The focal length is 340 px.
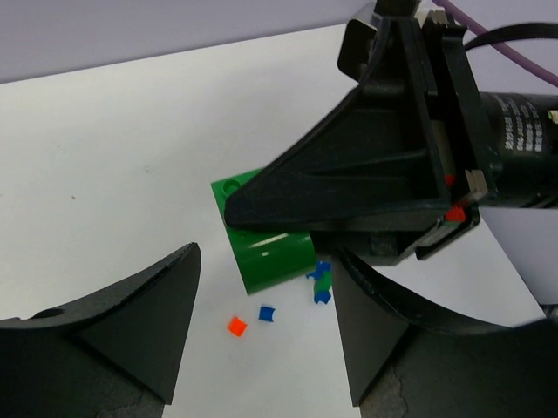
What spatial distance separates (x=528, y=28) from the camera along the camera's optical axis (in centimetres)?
15.1

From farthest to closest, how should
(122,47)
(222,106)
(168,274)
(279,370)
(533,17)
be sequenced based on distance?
(533,17) → (222,106) → (122,47) → (279,370) → (168,274)

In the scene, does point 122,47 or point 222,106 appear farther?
point 222,106

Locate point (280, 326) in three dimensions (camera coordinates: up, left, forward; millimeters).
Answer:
(-137, -3, 405)

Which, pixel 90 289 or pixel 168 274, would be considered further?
pixel 90 289

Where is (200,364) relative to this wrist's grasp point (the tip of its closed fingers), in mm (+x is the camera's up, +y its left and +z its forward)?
(-142, 74, 204)

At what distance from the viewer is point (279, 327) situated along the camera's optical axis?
405 mm

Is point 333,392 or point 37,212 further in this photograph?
point 333,392

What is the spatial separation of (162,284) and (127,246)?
282 millimetres

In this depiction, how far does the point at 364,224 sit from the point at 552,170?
0.09m

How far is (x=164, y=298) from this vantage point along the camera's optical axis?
4.26 inches

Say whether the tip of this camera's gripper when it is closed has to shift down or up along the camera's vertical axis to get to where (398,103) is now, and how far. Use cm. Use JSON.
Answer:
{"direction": "up", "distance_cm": 6.4}

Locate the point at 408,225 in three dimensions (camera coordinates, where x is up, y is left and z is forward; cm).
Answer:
(-0.5, -4.9, 12.7)

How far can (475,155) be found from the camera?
0.12 meters

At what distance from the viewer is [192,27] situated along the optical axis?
45.0 centimetres

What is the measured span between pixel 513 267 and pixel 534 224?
3.60 inches

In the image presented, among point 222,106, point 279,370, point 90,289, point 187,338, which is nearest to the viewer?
point 90,289

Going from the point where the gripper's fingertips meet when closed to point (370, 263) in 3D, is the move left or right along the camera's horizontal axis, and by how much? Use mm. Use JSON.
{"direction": "right", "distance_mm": 50}

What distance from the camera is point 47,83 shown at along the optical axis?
37.9 centimetres

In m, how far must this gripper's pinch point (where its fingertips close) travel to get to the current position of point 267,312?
0.27

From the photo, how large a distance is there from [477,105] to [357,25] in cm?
10.8

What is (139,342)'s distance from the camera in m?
0.09

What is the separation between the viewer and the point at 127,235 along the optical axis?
36.4cm

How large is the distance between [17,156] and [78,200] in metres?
0.07

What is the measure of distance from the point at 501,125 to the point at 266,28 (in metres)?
0.49

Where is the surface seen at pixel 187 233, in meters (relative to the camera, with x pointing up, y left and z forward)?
(-0.026, 0.104, 0.394)

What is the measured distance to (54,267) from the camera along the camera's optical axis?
325 millimetres
